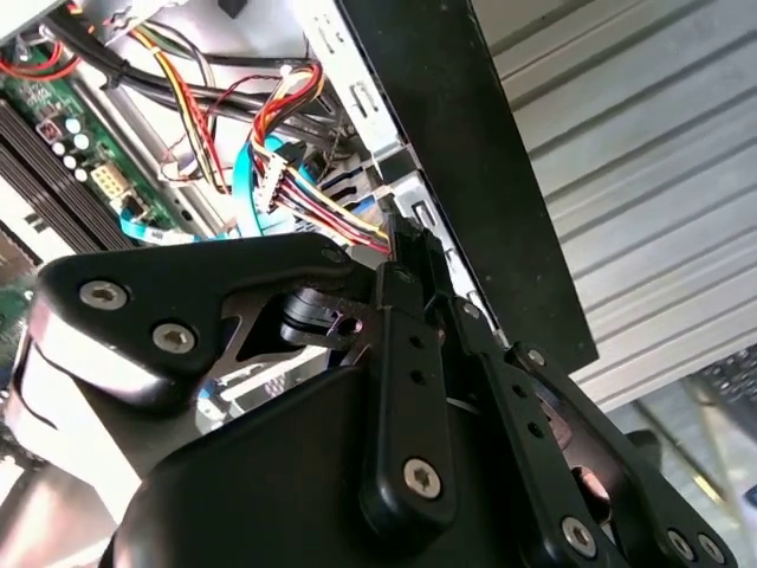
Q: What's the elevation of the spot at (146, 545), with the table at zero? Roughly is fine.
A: 12 inches
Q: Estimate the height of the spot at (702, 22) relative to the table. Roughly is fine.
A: 0 inches
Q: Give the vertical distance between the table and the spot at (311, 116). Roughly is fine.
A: 3 inches
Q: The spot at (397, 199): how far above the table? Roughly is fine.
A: 7 inches
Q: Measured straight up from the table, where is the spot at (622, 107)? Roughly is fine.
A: 0 inches
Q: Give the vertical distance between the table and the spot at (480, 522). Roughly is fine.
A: 11 inches
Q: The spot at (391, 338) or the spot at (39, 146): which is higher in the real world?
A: the spot at (391, 338)
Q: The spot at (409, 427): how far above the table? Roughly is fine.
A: 11 inches
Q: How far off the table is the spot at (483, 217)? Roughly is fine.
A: 7 inches
